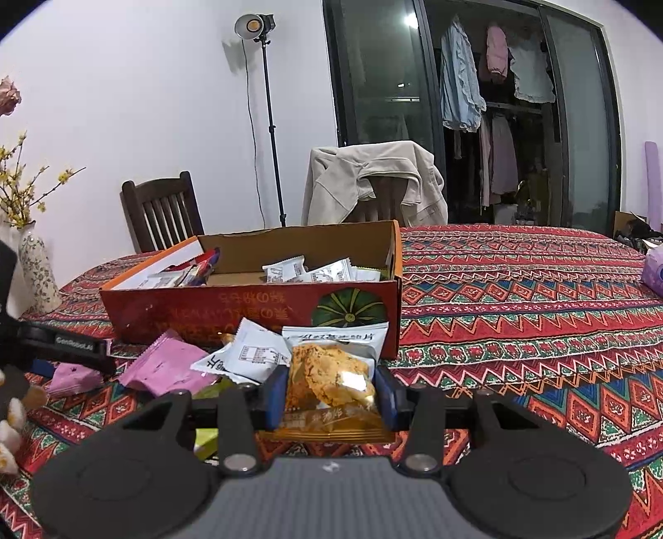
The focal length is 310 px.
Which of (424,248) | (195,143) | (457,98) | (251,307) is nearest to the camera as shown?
(251,307)

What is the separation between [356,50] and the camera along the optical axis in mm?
1559

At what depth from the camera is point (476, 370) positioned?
22.0cm

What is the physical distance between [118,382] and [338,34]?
222.3 centimetres

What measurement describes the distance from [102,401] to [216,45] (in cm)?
190.4

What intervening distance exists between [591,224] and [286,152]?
2.504m

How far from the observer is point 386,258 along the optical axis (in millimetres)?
441

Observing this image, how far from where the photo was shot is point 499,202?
3083 mm

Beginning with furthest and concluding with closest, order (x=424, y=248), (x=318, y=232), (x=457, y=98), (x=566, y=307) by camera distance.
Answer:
(x=457, y=98) > (x=424, y=248) > (x=318, y=232) > (x=566, y=307)

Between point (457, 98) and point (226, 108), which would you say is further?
point (457, 98)

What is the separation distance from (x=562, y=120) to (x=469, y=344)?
2432mm

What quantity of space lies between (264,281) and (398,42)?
208.1 centimetres

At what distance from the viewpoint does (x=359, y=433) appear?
4.34 inches

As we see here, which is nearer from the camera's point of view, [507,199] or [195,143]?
[195,143]

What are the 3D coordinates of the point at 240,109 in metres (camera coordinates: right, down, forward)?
(-0.544, -1.122, 1.517)

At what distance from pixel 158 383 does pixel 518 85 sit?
3.226 meters

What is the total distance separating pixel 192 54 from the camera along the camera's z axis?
1039mm

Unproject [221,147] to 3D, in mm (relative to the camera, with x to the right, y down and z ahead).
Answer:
(-576, -788, 1392)

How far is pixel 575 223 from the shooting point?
1.900 m

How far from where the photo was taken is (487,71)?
6.090ft

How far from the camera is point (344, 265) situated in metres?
0.282

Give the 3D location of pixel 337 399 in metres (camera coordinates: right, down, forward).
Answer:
(0.002, 0.039, 0.117)

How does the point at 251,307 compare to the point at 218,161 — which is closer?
the point at 251,307
